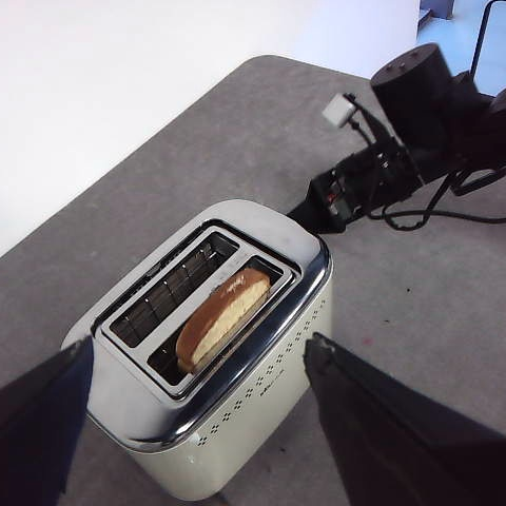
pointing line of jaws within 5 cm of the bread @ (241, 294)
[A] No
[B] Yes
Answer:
[A]
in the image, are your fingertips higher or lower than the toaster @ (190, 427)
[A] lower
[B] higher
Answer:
[B]
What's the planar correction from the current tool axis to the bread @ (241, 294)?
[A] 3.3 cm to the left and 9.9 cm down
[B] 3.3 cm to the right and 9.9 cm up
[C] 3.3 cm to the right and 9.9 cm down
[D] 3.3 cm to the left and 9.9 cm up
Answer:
[C]
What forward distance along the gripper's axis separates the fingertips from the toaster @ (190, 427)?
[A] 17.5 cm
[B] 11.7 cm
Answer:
[A]
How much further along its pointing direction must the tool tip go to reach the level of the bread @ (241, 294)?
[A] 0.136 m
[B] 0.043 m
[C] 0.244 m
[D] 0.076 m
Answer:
[C]
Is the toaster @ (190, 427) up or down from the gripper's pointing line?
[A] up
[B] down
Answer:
[B]
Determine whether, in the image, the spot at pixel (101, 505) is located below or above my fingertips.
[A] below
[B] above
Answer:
[A]
